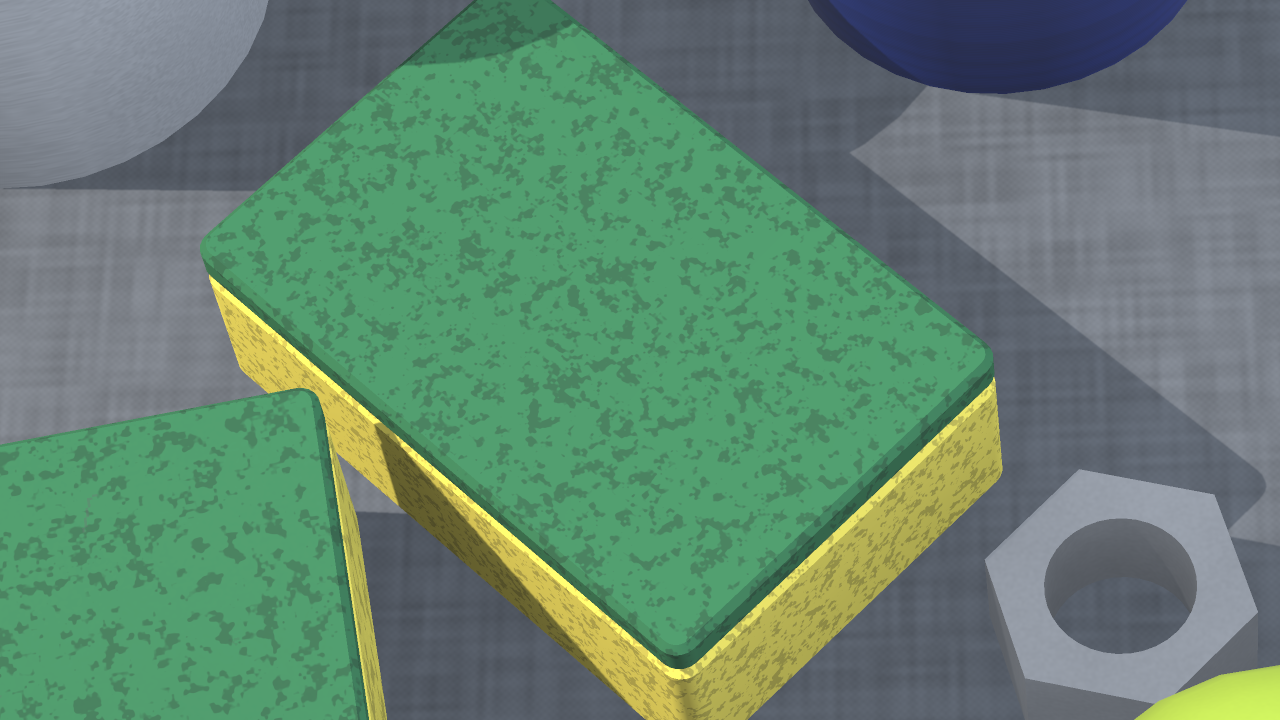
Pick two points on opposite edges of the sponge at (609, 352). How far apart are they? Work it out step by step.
Actual span ~ 9.9 cm
Edge pixels: (339, 119), (883, 589)
Span in the image = sqrt((883 - 339)**2 + (589 - 119)**2) = 719 px
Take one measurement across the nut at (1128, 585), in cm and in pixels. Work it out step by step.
Actual span ~ 3.4 cm
Edge pixels: (996, 635), (1233, 547)
Span in the image = sqrt((1233 - 996)**2 + (635 - 547)**2) = 253 px
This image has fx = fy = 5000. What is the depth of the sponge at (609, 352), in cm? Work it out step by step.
Distance from the camera = focal length * actual span / span in the image = 5000 * 9.9 / 719 = 68.8 cm
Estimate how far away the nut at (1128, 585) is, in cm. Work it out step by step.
Distance from the camera = focal length * actual span / span in the image = 5000 * 3.4 / 253 = 67.2 cm
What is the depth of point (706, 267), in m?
0.675
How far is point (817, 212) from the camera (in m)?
0.678
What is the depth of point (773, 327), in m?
0.669
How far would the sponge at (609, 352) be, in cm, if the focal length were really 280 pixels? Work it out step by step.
Distance from the camera = focal length * actual span / span in the image = 280 * 9.9 / 719 = 3.9 cm
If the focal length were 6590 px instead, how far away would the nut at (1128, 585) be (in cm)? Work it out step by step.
Distance from the camera = focal length * actual span / span in the image = 6590 * 3.4 / 253 = 88.6 cm
